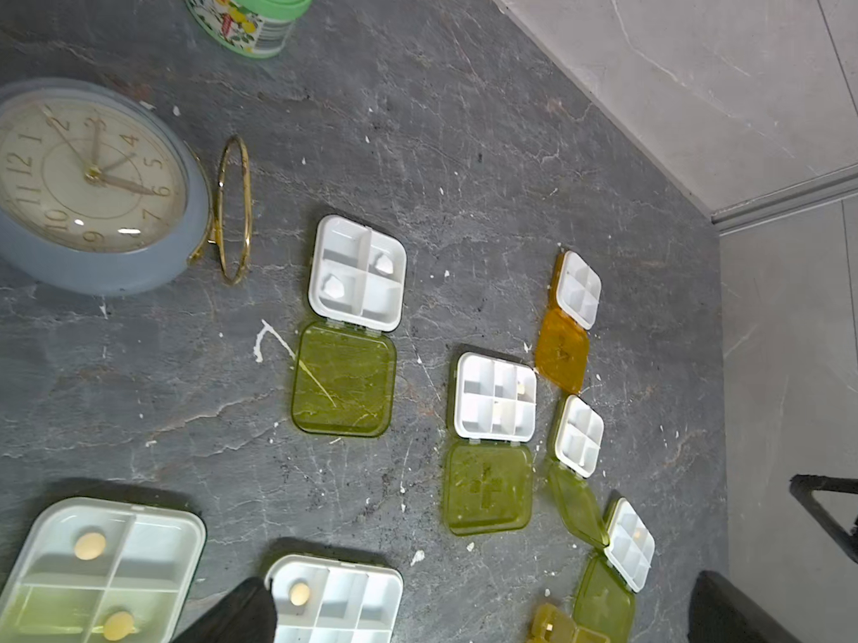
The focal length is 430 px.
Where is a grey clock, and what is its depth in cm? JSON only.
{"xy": [78, 184], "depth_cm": 18.2}
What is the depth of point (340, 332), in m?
0.295
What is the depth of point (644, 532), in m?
0.508
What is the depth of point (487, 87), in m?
0.423
